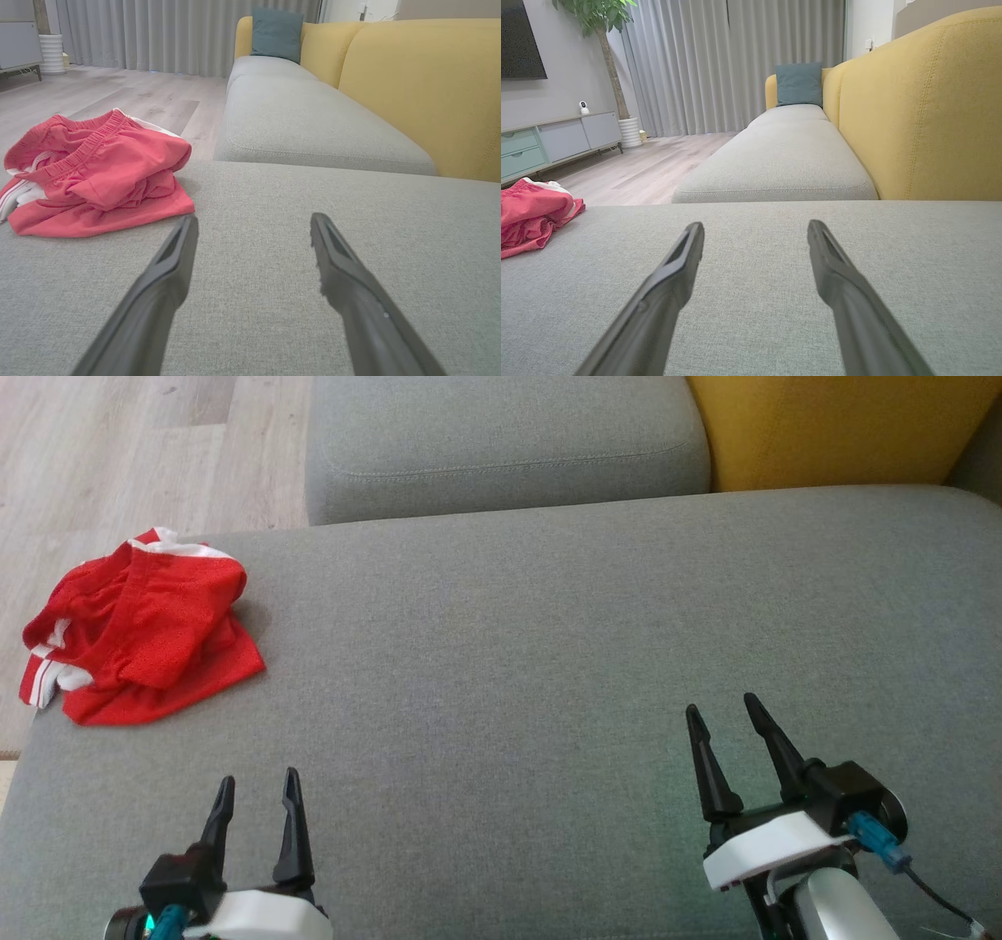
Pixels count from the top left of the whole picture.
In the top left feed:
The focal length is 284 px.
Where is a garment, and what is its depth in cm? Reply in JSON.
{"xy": [93, 175], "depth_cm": 30.2}
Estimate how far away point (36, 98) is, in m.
2.030
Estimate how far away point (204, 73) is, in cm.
356.7
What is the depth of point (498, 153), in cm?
61.9
